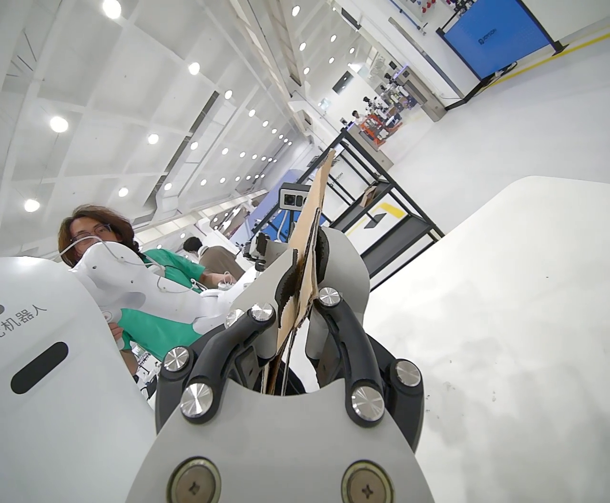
Input: Range to the point at (431, 482)? Tell me briefly.
Output: It's about 0.9 feet away.
Input: camera to the point at (156, 176) distance pls
Tell me briefly.
Output: 15.2 feet from the camera.
Input: Could you figure out which of the point at (483, 198) and the point at (345, 170) is farther away? Tell me briefly.
Output: The point at (345, 170) lies farther out.
Input: How far does the point at (483, 122) lie from the point of view of this shot? Tell me briefly.
Output: Depth: 7.5 feet.
